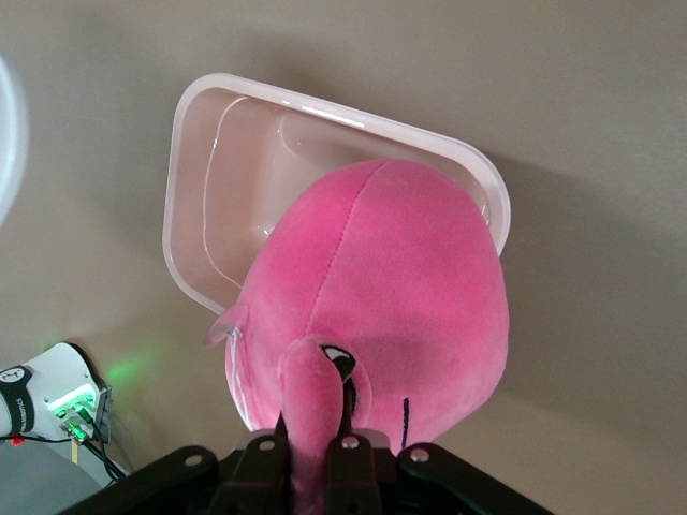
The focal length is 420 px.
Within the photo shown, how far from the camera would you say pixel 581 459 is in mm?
440

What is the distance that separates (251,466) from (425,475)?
44 mm

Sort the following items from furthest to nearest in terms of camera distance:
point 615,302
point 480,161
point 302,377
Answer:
1. point 615,302
2. point 480,161
3. point 302,377

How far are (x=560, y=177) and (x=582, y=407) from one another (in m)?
0.238

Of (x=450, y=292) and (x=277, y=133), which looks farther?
(x=277, y=133)

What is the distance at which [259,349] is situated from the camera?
164 mm

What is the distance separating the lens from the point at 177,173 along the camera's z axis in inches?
16.67

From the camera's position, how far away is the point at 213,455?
113 mm

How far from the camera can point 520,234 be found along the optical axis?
1.369 ft

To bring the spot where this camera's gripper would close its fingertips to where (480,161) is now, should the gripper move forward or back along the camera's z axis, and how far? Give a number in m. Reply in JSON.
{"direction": "forward", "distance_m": 0.122}

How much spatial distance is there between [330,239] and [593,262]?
324 mm

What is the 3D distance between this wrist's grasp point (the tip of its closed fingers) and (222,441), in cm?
63.6

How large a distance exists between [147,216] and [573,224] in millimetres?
601

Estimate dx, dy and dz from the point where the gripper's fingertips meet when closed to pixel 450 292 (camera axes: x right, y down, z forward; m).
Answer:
(0.054, -0.046, 0.008)

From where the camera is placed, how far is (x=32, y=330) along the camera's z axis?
93.7 centimetres

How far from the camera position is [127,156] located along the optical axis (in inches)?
25.69

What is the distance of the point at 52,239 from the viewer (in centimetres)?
81.1

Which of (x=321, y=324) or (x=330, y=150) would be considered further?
(x=330, y=150)

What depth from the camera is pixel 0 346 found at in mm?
1034

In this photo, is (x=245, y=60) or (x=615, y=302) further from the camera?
(x=245, y=60)

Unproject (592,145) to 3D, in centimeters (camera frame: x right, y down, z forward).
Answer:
(22.2, -10.3, 37.2)

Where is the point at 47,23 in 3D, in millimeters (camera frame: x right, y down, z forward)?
(-481, -381, 665)

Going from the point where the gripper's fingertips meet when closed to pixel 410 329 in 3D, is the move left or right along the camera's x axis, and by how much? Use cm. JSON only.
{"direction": "right", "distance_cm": 3.6}

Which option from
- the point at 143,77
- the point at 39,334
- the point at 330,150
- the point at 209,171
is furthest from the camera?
the point at 39,334

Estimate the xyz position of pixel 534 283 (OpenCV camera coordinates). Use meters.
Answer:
(0.191, 0.025, 0.422)

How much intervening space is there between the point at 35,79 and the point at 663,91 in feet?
2.950

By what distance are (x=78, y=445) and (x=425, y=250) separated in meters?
1.060
